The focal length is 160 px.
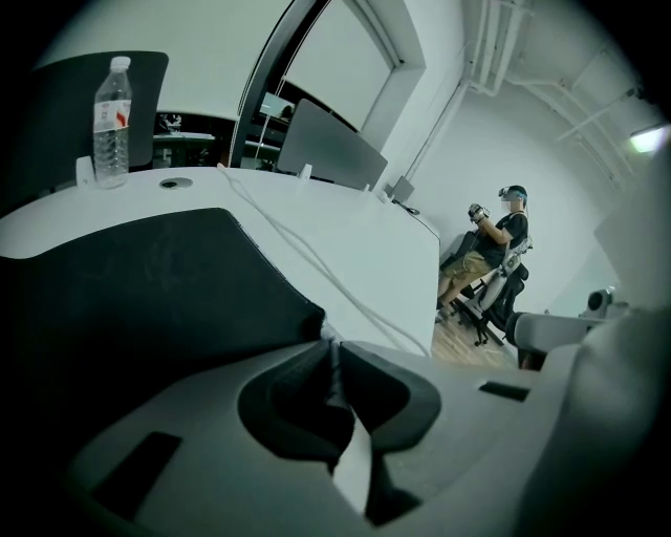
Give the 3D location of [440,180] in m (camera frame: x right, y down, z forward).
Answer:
(1.473, -1.191, 1.812)

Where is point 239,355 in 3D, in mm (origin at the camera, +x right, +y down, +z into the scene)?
(-69, 64, 96)

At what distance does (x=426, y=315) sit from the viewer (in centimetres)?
23.6

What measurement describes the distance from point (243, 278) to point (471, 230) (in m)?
2.74

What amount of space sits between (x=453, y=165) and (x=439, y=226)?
889 millimetres

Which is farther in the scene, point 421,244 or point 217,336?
point 421,244

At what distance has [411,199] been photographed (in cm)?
210.8

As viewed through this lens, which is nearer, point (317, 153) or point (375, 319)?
point (375, 319)

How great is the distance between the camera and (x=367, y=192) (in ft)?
3.33

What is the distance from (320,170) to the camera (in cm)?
59.9

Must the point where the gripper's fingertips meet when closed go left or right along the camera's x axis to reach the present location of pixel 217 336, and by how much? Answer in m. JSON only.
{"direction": "left", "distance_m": 0.096}

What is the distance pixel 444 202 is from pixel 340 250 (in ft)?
7.93

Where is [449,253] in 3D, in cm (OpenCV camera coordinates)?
(176.5, -20.2, 214.0)

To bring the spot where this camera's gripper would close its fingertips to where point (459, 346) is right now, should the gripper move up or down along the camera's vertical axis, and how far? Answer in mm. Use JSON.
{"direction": "down", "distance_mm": 934}

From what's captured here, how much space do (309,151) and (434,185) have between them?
2.16m

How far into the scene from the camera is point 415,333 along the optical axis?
0.19 m

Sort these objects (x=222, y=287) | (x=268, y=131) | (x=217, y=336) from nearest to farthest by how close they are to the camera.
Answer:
1. (x=217, y=336)
2. (x=222, y=287)
3. (x=268, y=131)

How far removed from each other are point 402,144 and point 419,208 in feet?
4.07

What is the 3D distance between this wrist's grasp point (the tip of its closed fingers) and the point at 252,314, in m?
0.08

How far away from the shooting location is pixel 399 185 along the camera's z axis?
1.46m

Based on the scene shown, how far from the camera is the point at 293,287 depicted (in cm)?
16.5

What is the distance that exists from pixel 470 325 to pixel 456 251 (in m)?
1.24

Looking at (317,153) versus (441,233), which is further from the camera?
(441,233)

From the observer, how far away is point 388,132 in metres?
0.87

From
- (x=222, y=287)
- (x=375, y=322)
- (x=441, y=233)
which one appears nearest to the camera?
(x=222, y=287)

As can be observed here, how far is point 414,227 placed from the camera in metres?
0.81

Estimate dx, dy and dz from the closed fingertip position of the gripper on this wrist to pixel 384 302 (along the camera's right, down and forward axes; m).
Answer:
(0.061, -0.002, 0.104)
